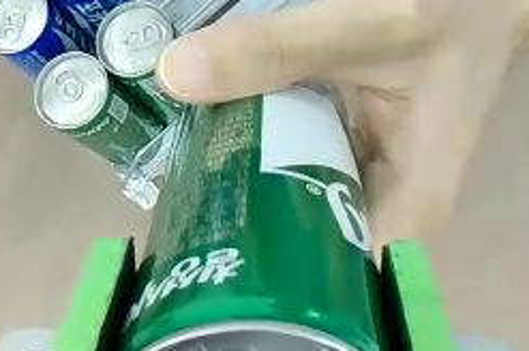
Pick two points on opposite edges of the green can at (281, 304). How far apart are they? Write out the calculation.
Real size: about 4.3 cm
Edges: (124, 329), (378, 289)
Size in the image = sqrt((378 - 124)^2 + (329 - 289)^2) = 257 px
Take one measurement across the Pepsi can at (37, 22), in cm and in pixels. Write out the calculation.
Real size: about 4.8 cm
Edges: (5, 55), (55, 5)
Size in the image = sqrt((55 - 5)^2 + (55 - 5)^2) = 71 px
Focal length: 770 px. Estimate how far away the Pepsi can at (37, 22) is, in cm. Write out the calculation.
Depth = focal length * real size / size in the image = 770 * 4.8 / 71 = 52.1 cm
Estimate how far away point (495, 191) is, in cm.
55.1
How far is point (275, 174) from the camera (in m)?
0.150
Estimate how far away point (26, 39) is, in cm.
50.4
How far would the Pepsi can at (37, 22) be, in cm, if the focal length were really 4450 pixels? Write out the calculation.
Depth = focal length * real size / size in the image = 4450 * 4.8 / 71 = 300.8 cm
